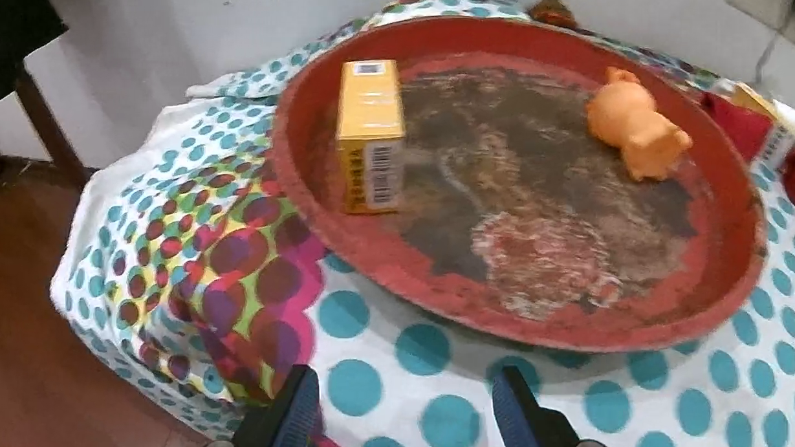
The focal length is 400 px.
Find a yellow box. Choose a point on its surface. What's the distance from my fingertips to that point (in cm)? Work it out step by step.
Where the fingertips would meet: at (403, 369), depth: about 13.1 cm
Yellow box: at (370, 137), depth: about 17.3 cm
Forward = object depth - fingertip depth = 17.3 - 13.1 = 4.2 cm
Right of the fingertips: about -1.5 cm
Down from the fingertips: about -9.3 cm
Distance = sqrt(forward^2 + right^2 + down^2) = sqrt(4.2^2 + (-1.5)^2 + (-9.3)^2) = 10.3 cm
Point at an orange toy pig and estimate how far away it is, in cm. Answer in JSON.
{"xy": [637, 130], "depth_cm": 21.0}
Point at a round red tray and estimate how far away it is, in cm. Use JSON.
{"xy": [728, 299], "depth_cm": 13.5}
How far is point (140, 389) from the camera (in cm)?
42.3
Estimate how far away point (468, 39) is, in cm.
32.1
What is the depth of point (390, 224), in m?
0.208
